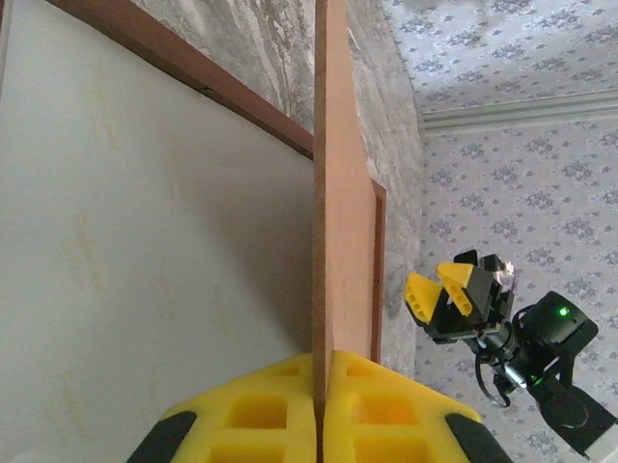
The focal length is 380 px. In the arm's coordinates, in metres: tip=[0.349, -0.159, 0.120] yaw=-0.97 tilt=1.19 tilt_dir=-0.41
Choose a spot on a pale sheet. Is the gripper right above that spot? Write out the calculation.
Pale sheet: at (145, 241)
Spot straight below the gripper: (57, 335)
Gap right in the image: about 0.038 m
Gap up in the image: about 0.037 m
Image right, in the arm's axes = (cos(yaw), sin(yaw)) = (cos(-0.97), sin(-0.97)) = (0.565, -0.825)
Image up, in the arm's axes = (-sin(yaw), cos(yaw)) = (0.825, 0.565)
Move = gap right * image right + gap up * image up = 0.038 * (0.565, -0.825) + 0.037 * (0.825, 0.565) = (0.052, -0.010) m
New position = tip + move = (0.349, -0.159) + (0.052, -0.010) = (0.401, -0.169) m
Distance to move = sqrt(0.052^2 + (-0.010)^2) = 0.053 m
Lined up (within 0.02 m)? 0.053 >= 0.02, so no
